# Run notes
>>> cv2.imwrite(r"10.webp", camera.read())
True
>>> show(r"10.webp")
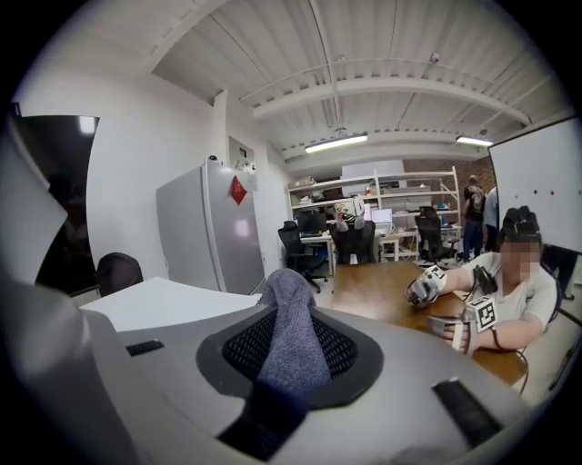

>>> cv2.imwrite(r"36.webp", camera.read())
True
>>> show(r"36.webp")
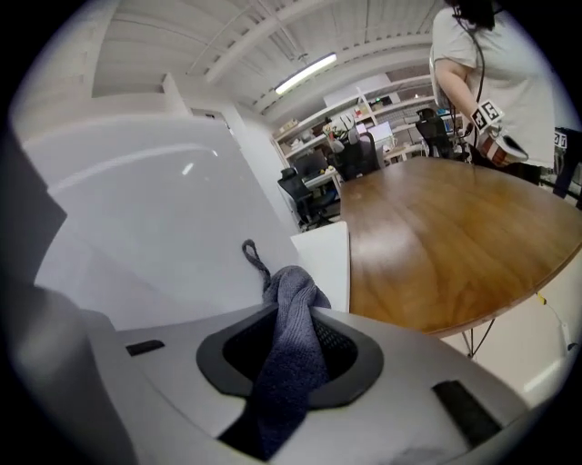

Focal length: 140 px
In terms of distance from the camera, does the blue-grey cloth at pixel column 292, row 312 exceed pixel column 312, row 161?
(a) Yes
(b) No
b
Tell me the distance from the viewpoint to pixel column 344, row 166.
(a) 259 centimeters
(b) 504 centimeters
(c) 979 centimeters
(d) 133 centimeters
d
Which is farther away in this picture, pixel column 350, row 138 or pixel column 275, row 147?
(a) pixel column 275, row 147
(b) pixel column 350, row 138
a
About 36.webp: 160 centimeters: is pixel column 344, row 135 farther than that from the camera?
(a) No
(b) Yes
a
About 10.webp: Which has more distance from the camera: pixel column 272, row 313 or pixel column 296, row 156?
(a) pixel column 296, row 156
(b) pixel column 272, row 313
a
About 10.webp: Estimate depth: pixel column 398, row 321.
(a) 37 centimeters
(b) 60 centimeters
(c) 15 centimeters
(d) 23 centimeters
a
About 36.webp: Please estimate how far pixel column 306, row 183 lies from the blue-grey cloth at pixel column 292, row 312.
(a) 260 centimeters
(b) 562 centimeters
a
